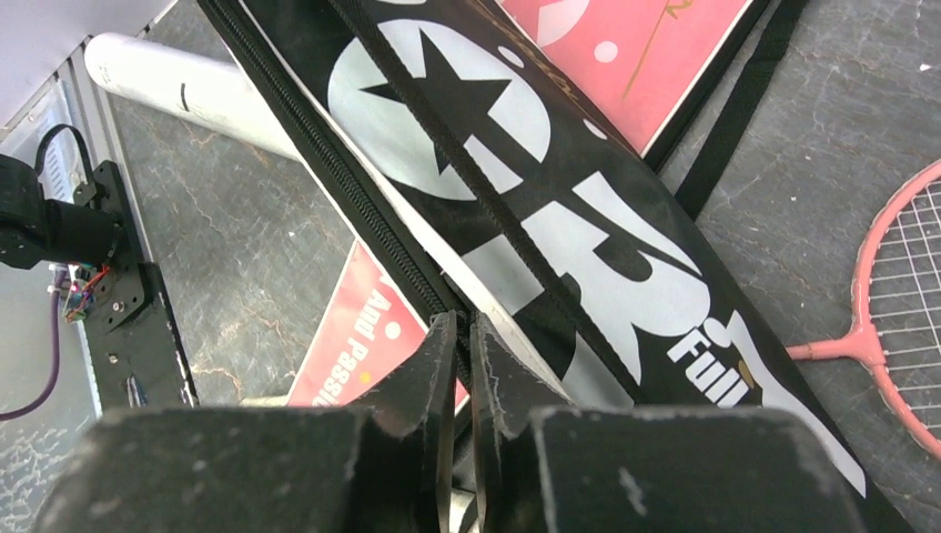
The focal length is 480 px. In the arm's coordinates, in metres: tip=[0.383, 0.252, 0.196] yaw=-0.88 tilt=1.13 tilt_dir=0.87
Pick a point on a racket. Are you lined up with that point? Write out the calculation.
Racket: at (890, 341)
Where the gripper would land if lowered vertically: (567, 348)
Offset right in the image ≈ 0.170 m
Offset up in the image ≈ 0.000 m
Image right, in the arm's axes = (cos(yaw), sin(yaw)) = (cos(-0.88), sin(-0.88)) = (0.637, -0.771)
Image up, in the arm's axes = (-sin(yaw), cos(yaw)) = (0.771, 0.637)
Move = offset right × image right + offset up × image up = 0.170 × (0.637, -0.771) + 0.000 × (0.771, 0.637) = (0.108, -0.131) m
New position = tip + move = (0.383, 0.252) + (0.108, -0.131) = (0.491, 0.121) m
Distance to move = √(0.108² + (-0.131)²) = 0.170 m
Lined up (within 0.02 m)? 0.170 ≥ 0.02, so no
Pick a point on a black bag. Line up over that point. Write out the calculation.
Black bag: at (475, 169)
Where the gripper would land if lowered vertically: (567, 348)
Offset right in the image ≈ -0.002 m
Offset up in the image ≈ 0.057 m
Image right, in the arm's axes = (cos(yaw), sin(yaw)) = (cos(-0.88), sin(-0.88)) = (0.637, -0.771)
Image up, in the arm's axes = (-sin(yaw), cos(yaw)) = (0.771, 0.637)
Move = offset right × image right + offset up × image up = -0.002 × (0.637, -0.771) + 0.057 × (0.771, 0.637) = (0.043, 0.038) m
New position = tip + move = (0.383, 0.252) + (0.043, 0.038) = (0.426, 0.290) m
Distance to move = √(0.043² + 0.038²) = 0.057 m
Lined up already (within 0.02 m)? 0.057 ≥ 0.02, so no
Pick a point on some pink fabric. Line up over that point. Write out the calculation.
Pink fabric: at (616, 41)
Where the gripper would land if lowered vertically: (567, 348)
Offset right in the image ≈ 0.046 m
Offset up in the image ≈ 0.207 m
Image right, in the arm's axes = (cos(yaw), sin(yaw)) = (cos(-0.88), sin(-0.88)) = (0.637, -0.771)
Image up, in the arm's axes = (-sin(yaw), cos(yaw)) = (0.771, 0.637)
Move = offset right × image right + offset up × image up = 0.046 × (0.637, -0.771) + 0.207 × (0.771, 0.637) = (0.189, 0.096) m
New position = tip + move = (0.383, 0.252) + (0.189, 0.096) = (0.572, 0.348) m
Distance to move = √(0.189² + 0.096²) = 0.212 m
Lined up already (within 0.02 m)? 0.212 ≥ 0.02, so no
